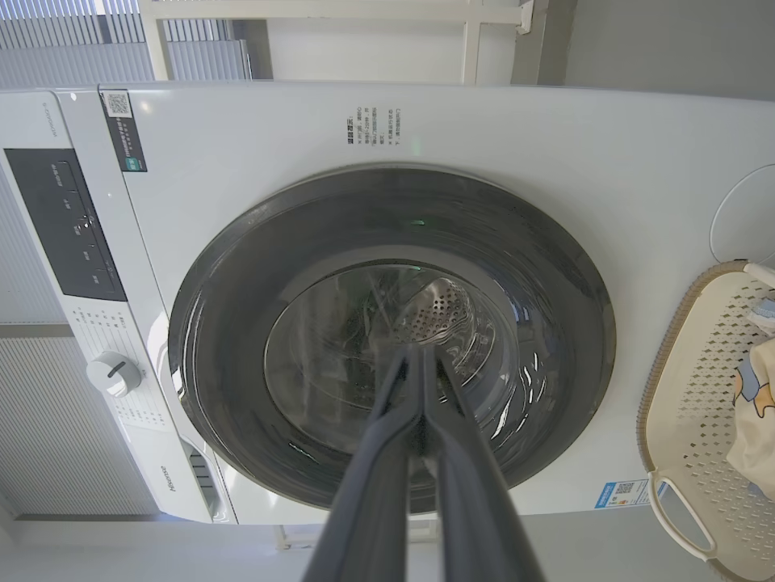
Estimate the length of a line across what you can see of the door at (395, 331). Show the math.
Actual span: about 42.5 cm
Edge pixels: (170, 358), (611, 306)
Span in the image = sqrt((611 - 170)^2 + (358 - 306)^2) = 444 px
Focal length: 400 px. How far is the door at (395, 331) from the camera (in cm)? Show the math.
Depth = focal length * actual span / span in the image = 400 * 42.5 / 444 = 38.3 cm
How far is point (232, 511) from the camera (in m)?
0.569
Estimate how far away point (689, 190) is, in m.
0.364
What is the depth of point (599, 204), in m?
0.365
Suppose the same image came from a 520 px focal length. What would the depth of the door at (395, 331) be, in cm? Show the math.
Depth = focal length * actual span / span in the image = 520 * 42.5 / 444 = 49.8 cm
